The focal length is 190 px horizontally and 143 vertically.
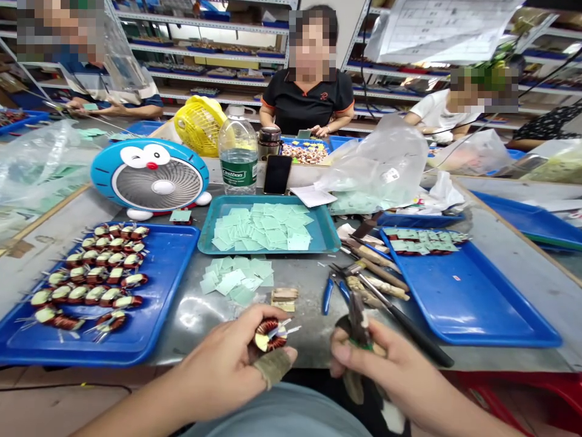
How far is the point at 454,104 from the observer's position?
1.027 m

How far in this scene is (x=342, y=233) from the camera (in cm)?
55.5

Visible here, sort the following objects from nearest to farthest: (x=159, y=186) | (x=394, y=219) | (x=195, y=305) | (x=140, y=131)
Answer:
(x=195, y=305), (x=159, y=186), (x=394, y=219), (x=140, y=131)

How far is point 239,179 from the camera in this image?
514 millimetres

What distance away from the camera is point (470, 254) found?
59.2 centimetres

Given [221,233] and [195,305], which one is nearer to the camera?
[195,305]

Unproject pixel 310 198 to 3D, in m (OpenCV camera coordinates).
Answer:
(0.053, -0.077, 0.569)

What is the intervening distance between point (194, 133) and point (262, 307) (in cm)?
66.5

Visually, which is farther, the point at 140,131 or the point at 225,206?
the point at 140,131

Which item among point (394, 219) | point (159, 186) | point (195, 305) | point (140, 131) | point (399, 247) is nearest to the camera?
point (195, 305)

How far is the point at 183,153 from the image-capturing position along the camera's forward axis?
40.6cm

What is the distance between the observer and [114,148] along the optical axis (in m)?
0.325

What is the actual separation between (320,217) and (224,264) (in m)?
0.307

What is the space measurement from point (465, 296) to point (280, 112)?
4.145 feet

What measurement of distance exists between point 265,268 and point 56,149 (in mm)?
576

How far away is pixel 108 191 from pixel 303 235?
1.524ft

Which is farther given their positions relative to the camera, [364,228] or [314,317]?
[364,228]

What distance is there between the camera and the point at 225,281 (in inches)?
15.28

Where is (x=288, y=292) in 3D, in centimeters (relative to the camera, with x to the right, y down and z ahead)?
(-0.6, 18.4, 36.5)

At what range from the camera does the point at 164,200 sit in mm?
443

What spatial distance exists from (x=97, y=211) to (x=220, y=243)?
0.317 m

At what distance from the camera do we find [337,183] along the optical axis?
1.636 feet

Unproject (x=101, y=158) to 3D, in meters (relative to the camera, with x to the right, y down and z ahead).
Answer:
(-0.366, -0.153, 0.325)
